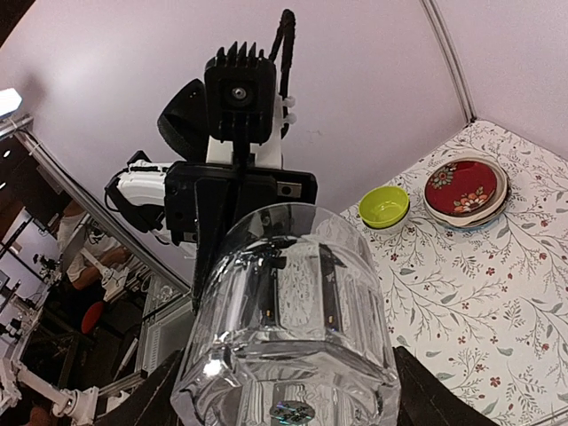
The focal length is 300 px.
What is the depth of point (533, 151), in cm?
53.3
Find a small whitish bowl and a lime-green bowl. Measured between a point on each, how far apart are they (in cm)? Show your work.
Small whitish bowl: pixel (397, 228), depth ≈ 59.9 cm
Lime-green bowl: pixel (383, 206), depth ≈ 65.7 cm
Offset across the image ≈ 4.8 cm
Depth offset = 65.7 − 59.9 = 5.8 cm
Straight-line distance = √(offset across the image² + depth offset²) = √(4.8² + 5.8²) = 7.5 cm
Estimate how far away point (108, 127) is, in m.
0.615
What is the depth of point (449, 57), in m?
0.668
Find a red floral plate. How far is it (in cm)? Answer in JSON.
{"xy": [462, 185], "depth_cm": 55.6}
